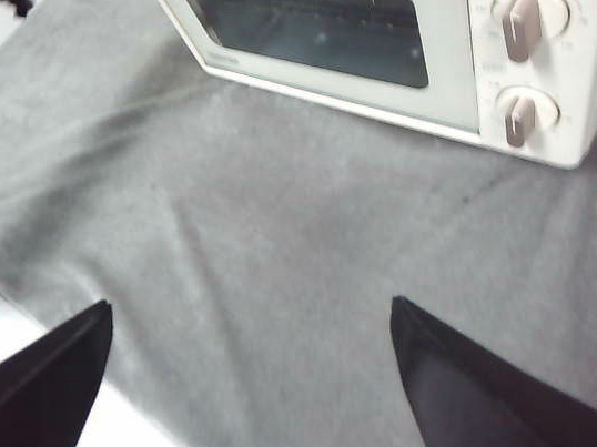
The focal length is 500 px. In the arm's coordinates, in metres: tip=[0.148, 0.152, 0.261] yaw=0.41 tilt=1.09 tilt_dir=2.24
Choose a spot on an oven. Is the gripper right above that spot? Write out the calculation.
Oven: pixel (448, 62)
Spot straight below the gripper: below the image
Offset right in the image ≈ 0.074 m
Offset up in the image ≈ 0.211 m
Image right, in the arm's axes = (cos(yaw), sin(yaw)) = (cos(0.41), sin(0.41)) = (0.917, 0.399)
Image up, in the arm's axes = (-sin(yaw), cos(yaw)) = (-0.399, 0.917)
Move = offset right × image right + offset up × image up = 0.074 × (0.917, 0.399) + 0.211 × (-0.399, 0.917) = (-0.016, 0.223) m
New position = tip + move = (0.148, 0.152) + (-0.016, 0.223) = (0.132, 0.375) m
Distance to move = √((-0.016)² + 0.223²) = 0.224 m
Lined up (within 0.02 m)? 0.224 ≥ 0.02, so no
